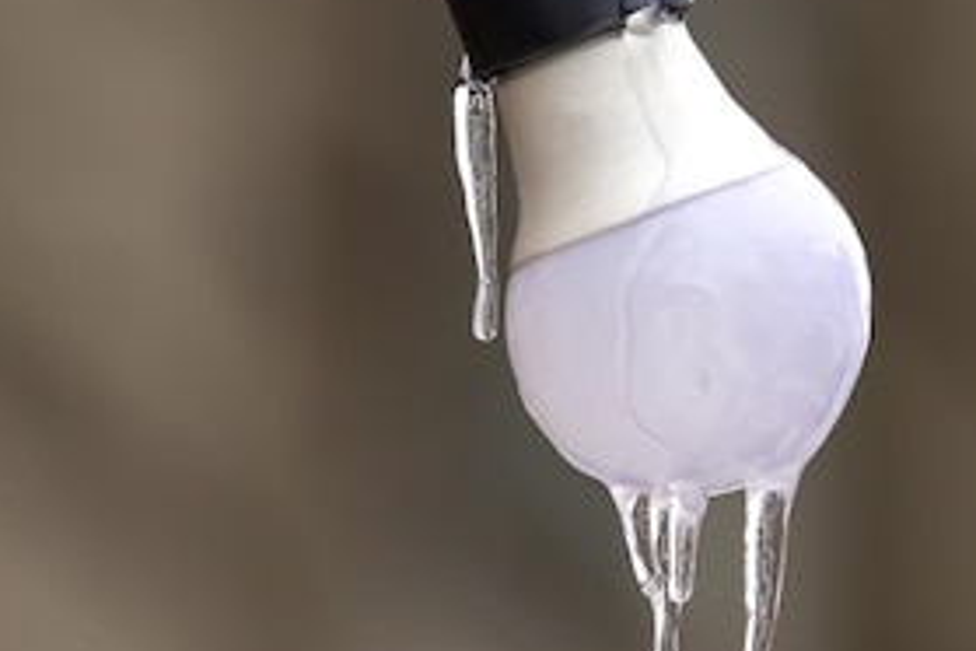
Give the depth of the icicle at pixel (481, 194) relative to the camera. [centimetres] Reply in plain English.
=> 67.6cm.
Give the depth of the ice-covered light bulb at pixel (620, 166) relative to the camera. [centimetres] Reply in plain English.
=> 62.3cm.
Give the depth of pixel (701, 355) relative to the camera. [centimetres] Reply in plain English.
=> 61.0cm.
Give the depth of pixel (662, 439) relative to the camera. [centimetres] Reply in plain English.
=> 61.6cm.
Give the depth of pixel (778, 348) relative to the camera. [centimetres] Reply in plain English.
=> 61.3cm.
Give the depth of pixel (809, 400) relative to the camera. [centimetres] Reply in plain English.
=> 62.0cm.
